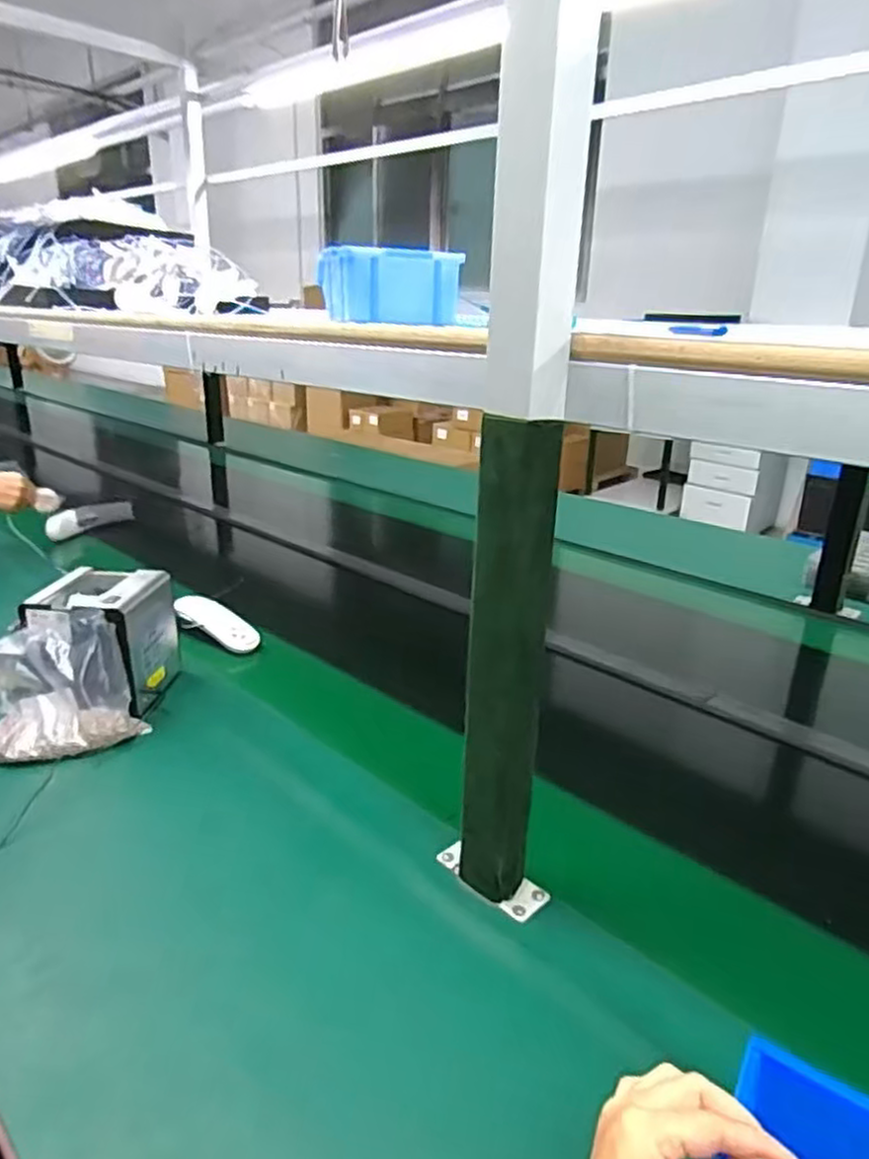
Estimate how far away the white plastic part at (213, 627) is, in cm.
107.9
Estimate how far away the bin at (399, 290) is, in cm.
73.9
